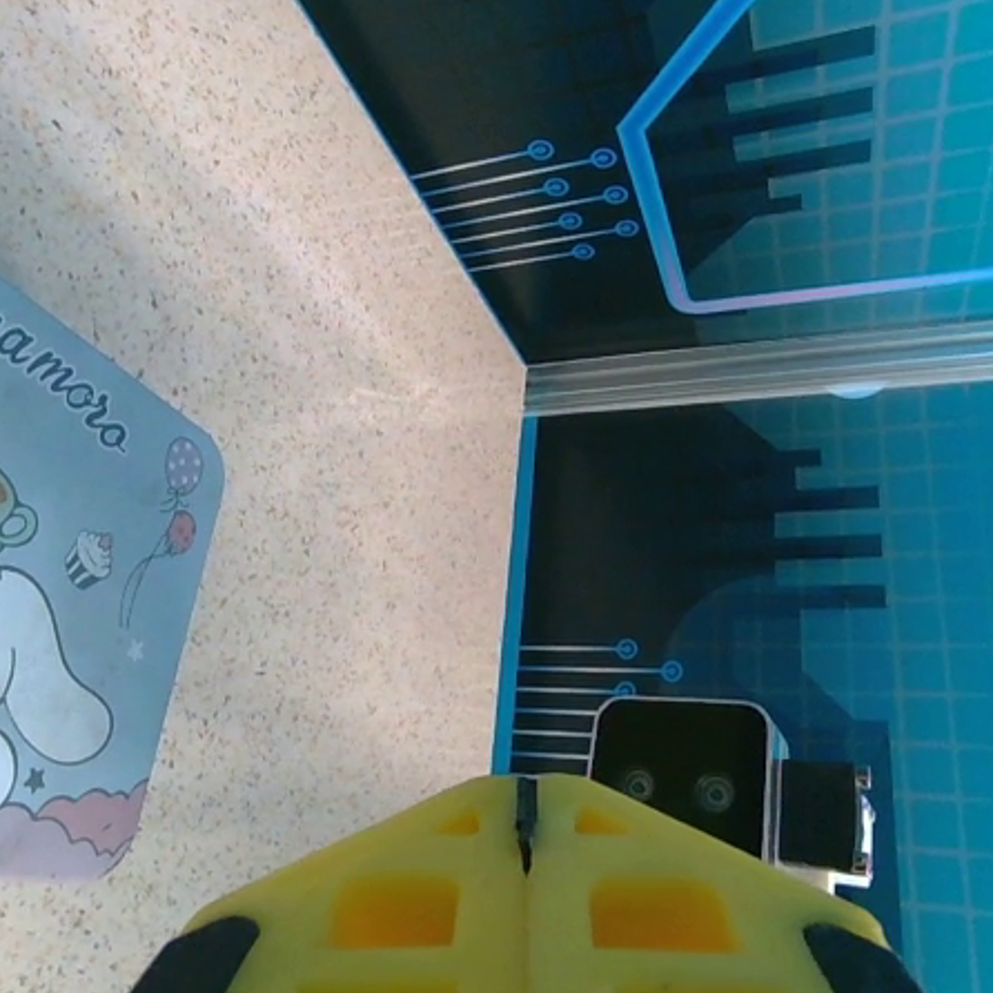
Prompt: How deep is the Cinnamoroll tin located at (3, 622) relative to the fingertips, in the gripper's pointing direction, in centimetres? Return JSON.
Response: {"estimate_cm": 9.4}

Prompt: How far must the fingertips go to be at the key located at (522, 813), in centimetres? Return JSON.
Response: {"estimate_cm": 1.4}

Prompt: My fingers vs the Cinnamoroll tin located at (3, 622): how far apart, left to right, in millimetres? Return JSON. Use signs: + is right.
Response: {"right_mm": -121}

